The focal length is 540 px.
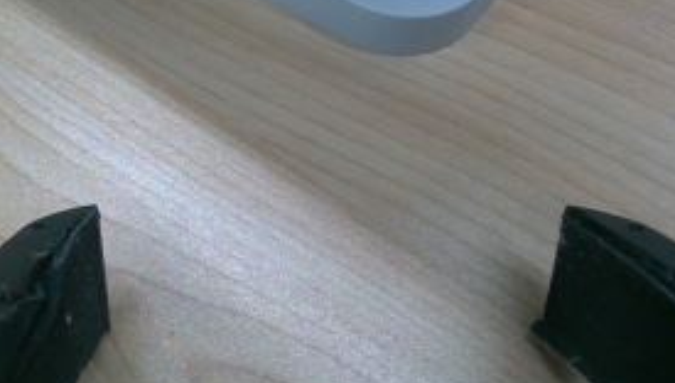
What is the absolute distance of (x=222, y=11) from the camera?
13.6 cm

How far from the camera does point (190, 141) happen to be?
11.6 cm

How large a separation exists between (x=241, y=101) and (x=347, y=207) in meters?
0.036

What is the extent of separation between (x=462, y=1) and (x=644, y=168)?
0.054m

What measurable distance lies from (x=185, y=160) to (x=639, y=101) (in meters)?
0.106

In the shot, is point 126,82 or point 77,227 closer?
point 77,227

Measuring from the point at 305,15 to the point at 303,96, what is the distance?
2.5 centimetres

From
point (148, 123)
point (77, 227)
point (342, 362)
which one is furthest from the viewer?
point (148, 123)

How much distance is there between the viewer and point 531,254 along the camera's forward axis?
0.362 ft

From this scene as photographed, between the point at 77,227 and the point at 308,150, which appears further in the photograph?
the point at 308,150

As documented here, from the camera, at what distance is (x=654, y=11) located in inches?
5.82

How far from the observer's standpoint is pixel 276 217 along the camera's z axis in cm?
10.9

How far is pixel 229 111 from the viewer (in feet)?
0.397

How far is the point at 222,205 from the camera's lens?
0.109m

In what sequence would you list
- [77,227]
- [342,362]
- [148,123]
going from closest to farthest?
[77,227] → [342,362] → [148,123]

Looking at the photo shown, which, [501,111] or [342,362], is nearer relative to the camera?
[342,362]

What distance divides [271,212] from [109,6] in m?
0.074

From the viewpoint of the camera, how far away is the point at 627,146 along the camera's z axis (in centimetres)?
12.6

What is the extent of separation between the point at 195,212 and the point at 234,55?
0.143ft

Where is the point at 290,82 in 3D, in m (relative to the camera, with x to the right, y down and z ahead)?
(-0.011, -0.026, 0.127)

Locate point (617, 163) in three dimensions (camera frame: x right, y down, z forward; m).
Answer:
(0.060, -0.006, 0.123)

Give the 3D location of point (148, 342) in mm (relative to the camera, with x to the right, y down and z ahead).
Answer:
(-35, 28, 94)

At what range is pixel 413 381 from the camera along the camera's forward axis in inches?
3.78
